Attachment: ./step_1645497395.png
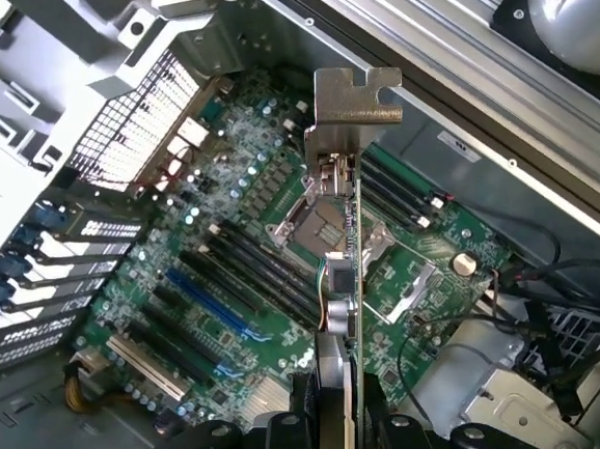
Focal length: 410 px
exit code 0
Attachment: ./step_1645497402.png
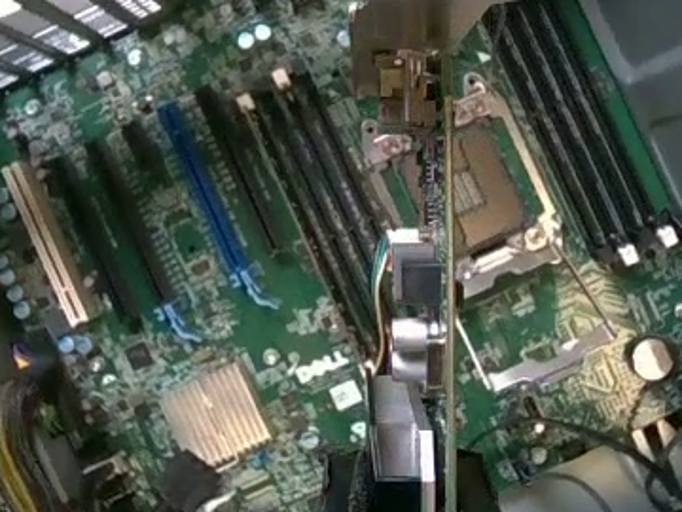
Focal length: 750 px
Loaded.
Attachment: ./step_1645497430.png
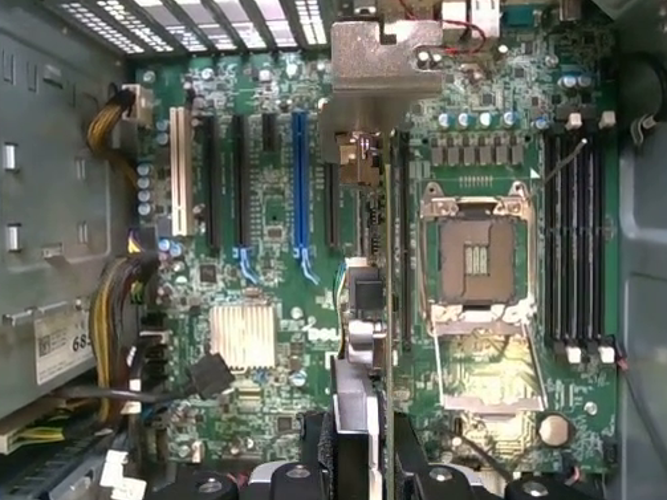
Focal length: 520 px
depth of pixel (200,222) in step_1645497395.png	38 centimetres
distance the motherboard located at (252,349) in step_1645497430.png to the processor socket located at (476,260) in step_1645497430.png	16 centimetres
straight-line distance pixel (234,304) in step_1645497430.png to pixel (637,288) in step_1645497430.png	26 centimetres
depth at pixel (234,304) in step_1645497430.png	36 centimetres
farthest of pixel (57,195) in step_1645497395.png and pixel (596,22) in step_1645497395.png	Pixel (596,22) in step_1645497395.png
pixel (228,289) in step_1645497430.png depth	36 centimetres
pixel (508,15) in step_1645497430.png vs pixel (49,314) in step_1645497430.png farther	Pixel (508,15) in step_1645497430.png
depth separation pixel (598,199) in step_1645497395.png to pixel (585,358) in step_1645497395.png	6 centimetres
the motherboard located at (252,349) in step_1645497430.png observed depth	36 centimetres
